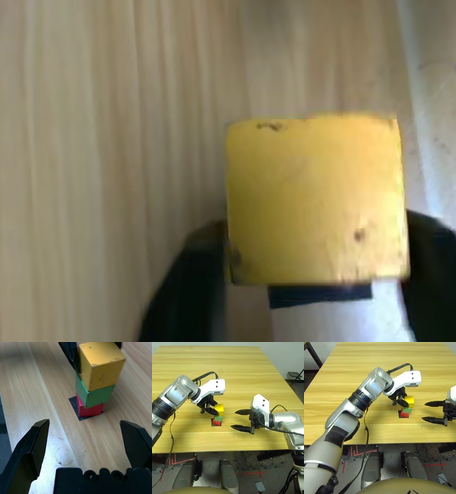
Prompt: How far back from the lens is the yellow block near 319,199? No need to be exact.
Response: 0.10 meters, roughly.

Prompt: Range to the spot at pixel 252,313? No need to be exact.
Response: I'd say 0.21 meters.

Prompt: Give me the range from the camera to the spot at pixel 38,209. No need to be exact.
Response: Close to 0.23 meters.

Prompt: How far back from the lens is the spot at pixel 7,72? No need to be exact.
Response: The depth is 0.24 meters.

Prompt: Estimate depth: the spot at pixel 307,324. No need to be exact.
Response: The spot at pixel 307,324 sits about 0.21 meters away.

